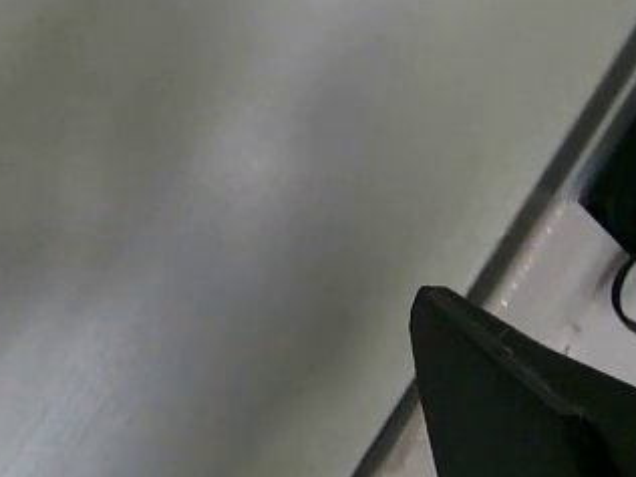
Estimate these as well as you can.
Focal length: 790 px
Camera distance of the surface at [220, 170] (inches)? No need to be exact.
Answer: I'd say 9 inches.
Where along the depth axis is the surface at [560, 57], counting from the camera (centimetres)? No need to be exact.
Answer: I'd estimate 27 centimetres.
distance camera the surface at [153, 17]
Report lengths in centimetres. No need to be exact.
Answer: The depth is 21 centimetres.
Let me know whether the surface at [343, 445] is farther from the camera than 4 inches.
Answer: Yes.
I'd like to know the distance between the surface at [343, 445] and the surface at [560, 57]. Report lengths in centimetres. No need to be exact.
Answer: They're about 15 centimetres apart.
